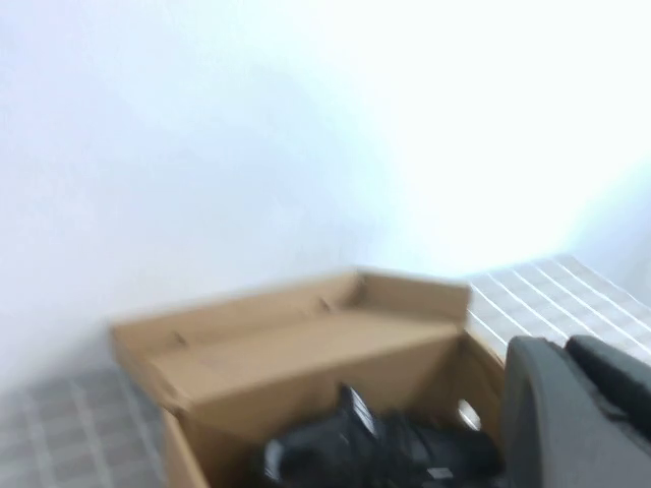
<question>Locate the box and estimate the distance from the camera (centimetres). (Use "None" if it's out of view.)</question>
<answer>x=306, y=337, 69.3 centimetres</answer>
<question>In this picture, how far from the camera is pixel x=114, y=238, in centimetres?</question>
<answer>61.9 centimetres.</answer>
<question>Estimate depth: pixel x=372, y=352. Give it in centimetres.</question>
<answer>60.3 centimetres.</answer>
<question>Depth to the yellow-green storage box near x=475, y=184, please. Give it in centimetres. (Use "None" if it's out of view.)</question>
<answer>None</answer>
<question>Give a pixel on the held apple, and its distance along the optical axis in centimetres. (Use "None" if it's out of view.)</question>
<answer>None</answer>
